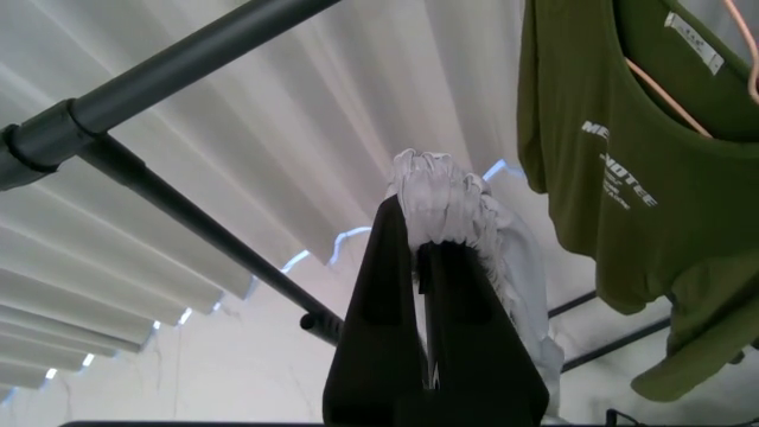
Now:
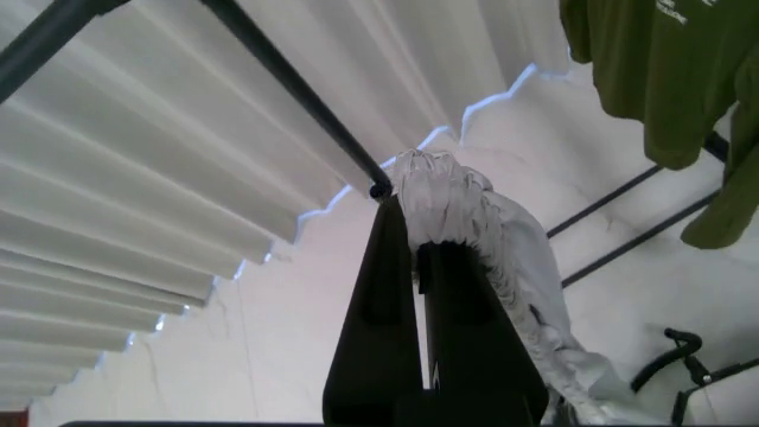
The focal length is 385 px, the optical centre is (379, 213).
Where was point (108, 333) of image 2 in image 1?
[24, 369]
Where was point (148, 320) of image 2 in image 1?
[73, 359]
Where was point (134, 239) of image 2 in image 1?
[70, 279]
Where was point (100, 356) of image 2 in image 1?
[10, 391]
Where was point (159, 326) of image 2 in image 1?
[85, 366]
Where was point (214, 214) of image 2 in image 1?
[162, 263]
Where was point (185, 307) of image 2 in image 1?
[117, 350]
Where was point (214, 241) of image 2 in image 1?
[157, 289]
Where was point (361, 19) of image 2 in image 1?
[337, 104]
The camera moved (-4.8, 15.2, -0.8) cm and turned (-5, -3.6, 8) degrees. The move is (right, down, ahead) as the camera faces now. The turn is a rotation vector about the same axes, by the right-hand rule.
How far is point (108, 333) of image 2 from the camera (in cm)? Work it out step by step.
In image 1: (24, 369)
Lens distortion: too large to triangulate
Depth: about 174.4 cm
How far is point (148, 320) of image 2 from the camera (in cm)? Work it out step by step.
In image 1: (73, 359)
Lens distortion: too large to triangulate
Depth: about 176.1 cm
